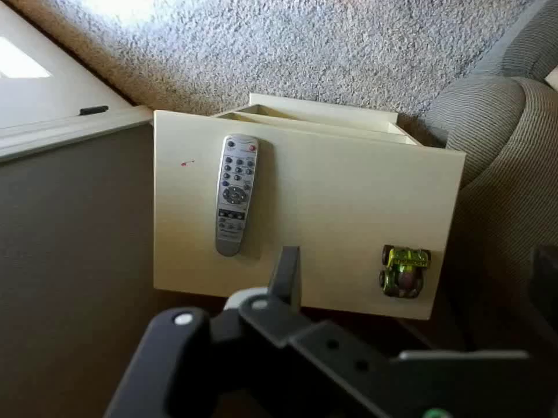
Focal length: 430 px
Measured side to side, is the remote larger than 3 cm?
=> Yep
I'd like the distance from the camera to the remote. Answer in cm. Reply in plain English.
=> Around 56.6 cm.
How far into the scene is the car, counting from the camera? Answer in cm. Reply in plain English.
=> The car sits about 60.5 cm away.
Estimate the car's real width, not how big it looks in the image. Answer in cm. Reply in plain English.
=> I'd say 5.6 cm.
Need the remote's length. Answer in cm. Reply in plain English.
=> 16.7 cm end to end.
